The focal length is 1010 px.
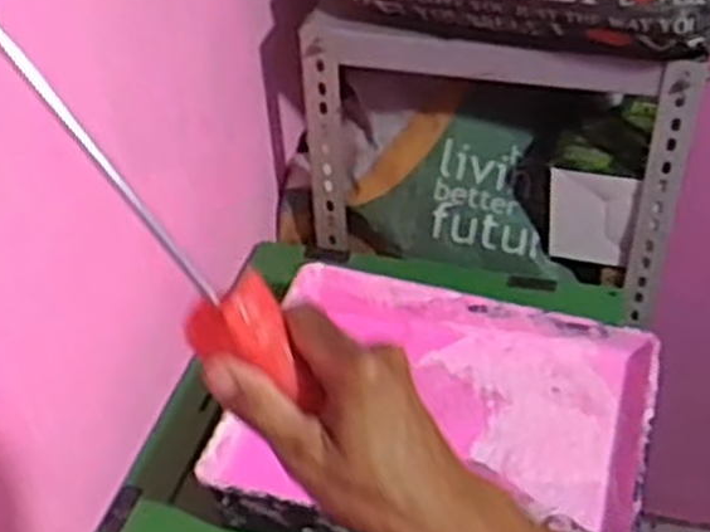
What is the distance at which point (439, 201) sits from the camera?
114.0 cm

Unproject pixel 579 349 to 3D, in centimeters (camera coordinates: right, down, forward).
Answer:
(21.5, 8.0, 95.7)

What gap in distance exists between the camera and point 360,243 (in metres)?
1.178

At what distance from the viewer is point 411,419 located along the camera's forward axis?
422 millimetres

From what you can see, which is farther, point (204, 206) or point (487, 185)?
point (487, 185)

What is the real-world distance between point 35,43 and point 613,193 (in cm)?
60.8

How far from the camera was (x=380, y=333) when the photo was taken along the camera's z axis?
1.009 meters

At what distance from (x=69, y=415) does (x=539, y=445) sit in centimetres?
40.1

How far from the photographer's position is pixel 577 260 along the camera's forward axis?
1.138 metres

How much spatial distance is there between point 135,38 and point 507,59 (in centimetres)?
35.6

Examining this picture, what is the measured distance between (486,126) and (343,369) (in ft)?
2.554

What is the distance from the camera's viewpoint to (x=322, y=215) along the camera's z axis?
117.2 centimetres

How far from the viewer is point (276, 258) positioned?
3.669 ft

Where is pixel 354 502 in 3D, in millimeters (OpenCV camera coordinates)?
(0, 96, 407)

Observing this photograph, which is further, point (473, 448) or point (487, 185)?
point (487, 185)

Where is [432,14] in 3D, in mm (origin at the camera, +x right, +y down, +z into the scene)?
(73, -238, 963)

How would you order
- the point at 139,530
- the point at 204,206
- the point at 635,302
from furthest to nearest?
1. the point at 635,302
2. the point at 204,206
3. the point at 139,530

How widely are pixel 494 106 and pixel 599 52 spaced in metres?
0.238

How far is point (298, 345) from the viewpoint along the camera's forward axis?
16.93 inches

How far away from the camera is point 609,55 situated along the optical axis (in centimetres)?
93.5

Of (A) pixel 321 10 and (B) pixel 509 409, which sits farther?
(A) pixel 321 10

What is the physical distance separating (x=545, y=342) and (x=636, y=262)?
7.78 inches

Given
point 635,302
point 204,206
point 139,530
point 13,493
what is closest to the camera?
point 13,493
